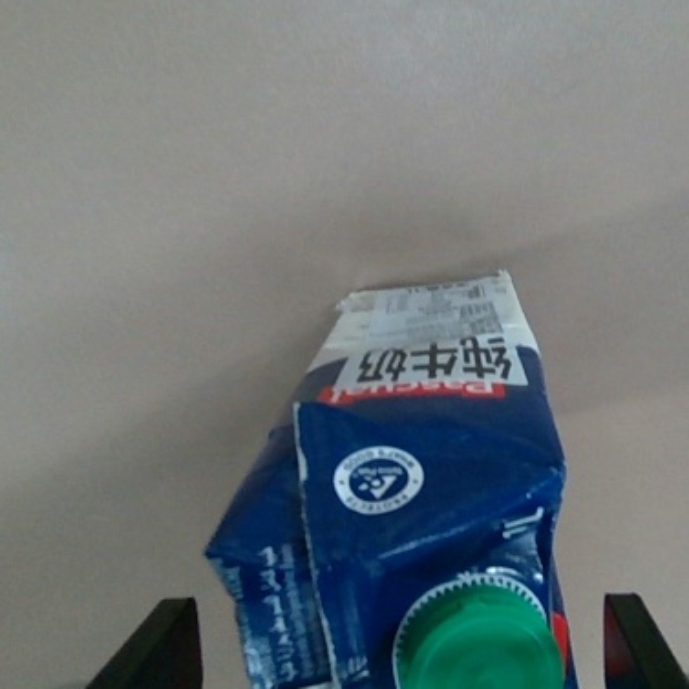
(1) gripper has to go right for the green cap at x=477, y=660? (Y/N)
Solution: Y
